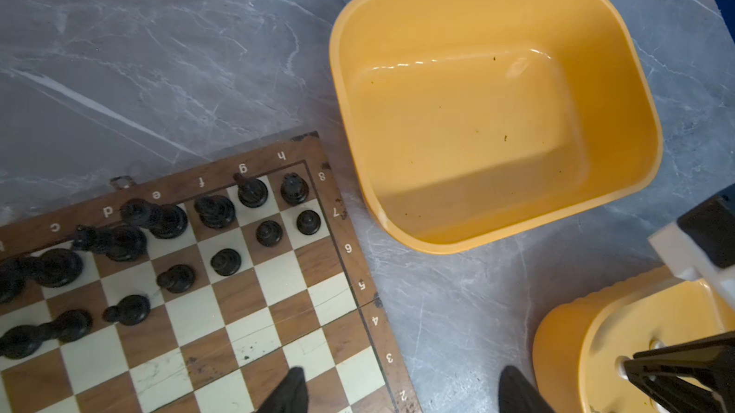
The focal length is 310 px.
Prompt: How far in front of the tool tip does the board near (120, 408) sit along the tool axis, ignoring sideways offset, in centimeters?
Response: 4.8cm

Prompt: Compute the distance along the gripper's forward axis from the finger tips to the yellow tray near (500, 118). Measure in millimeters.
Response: 224mm

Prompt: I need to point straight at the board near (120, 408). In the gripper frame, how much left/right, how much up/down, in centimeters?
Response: left by 15.5cm; down by 8.3cm

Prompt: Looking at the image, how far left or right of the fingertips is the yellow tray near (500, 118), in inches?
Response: right by 3.6in

